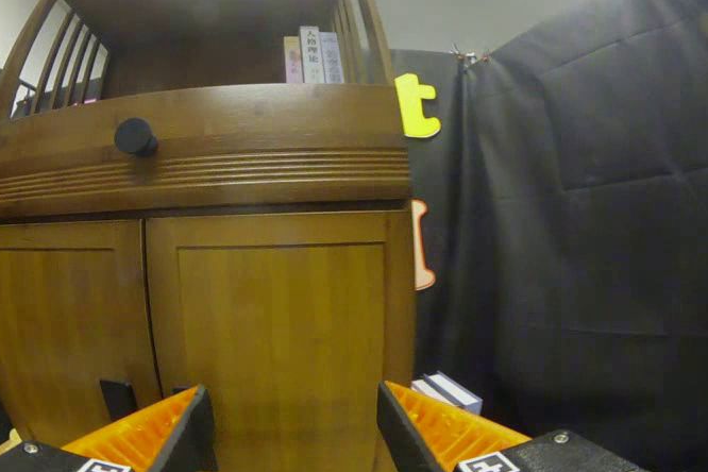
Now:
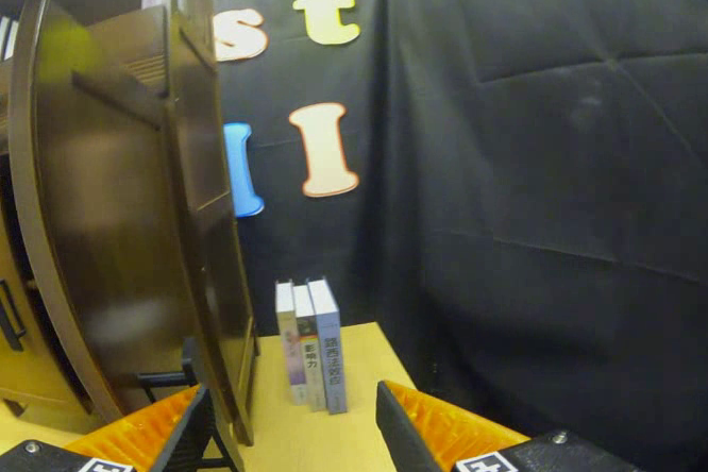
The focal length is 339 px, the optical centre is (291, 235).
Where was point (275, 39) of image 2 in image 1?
hidden
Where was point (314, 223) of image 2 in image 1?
hidden
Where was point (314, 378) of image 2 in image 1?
hidden
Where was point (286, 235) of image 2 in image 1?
hidden
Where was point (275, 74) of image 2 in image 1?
hidden
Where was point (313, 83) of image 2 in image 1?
hidden
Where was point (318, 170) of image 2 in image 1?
hidden
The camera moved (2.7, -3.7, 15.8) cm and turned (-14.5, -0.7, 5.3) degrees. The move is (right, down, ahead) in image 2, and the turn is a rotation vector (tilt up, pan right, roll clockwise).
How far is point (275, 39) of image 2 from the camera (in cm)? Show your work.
Match in image 1: hidden, so can't triangulate
Depth by eye ~ 90.6 cm
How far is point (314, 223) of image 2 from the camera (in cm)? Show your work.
Match in image 1: hidden, so can't triangulate
Depth by eye ~ 96.3 cm
